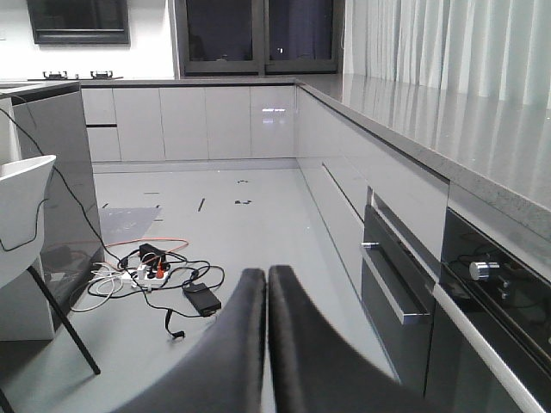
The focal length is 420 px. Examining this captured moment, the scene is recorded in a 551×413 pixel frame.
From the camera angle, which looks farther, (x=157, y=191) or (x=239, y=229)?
(x=157, y=191)

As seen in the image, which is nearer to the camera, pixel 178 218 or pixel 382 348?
pixel 382 348

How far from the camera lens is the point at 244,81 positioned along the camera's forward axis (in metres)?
3.771

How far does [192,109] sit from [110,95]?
70.9cm

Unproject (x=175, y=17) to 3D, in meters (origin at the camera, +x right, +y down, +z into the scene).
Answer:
(-0.849, -1.616, 4.050)

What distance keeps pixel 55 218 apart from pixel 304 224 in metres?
1.440

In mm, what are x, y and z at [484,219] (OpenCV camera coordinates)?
(373, 54, 729)

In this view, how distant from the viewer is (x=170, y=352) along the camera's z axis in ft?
5.155

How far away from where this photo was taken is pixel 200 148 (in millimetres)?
3903

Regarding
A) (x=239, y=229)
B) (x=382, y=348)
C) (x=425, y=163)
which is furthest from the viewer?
(x=239, y=229)

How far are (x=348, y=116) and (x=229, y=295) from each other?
0.938 metres

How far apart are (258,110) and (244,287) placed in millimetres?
3789

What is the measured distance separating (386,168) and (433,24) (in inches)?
60.66

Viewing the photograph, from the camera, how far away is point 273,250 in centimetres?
232.2

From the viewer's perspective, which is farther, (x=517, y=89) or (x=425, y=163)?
(x=517, y=89)

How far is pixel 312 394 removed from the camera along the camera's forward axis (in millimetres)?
62

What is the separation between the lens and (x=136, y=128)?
12.535 feet

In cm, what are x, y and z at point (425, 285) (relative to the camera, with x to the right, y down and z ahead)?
(37.4, 22.6, 99.7)

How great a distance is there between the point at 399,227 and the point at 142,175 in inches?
120.39

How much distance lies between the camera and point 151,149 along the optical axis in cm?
388.4

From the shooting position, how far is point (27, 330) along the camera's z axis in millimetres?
1650

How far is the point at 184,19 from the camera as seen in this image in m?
4.180

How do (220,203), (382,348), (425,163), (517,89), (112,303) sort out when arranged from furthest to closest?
(220,203), (112,303), (517,89), (382,348), (425,163)
